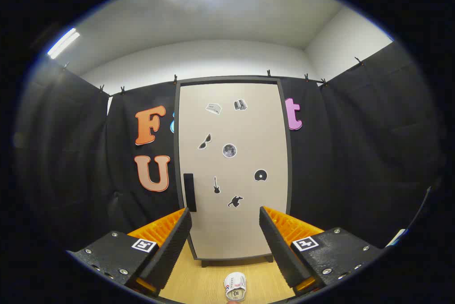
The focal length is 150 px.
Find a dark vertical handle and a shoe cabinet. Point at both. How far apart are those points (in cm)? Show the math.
Dark vertical handle: at (189, 192), depth ~ 42.8 cm
Shoe cabinet: at (233, 169), depth ~ 44.3 cm
Offset in the image plane ~ 15.7 cm
Depth offset = 44.3 - 42.8 = 1.5 cm
Distance = sqrt(offset in the image plane**2 + depth offset**2) = sqrt(15.7**2 + 1.5**2) = 15.8 cm
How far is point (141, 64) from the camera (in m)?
1.245
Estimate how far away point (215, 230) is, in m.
0.434
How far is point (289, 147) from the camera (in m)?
0.444
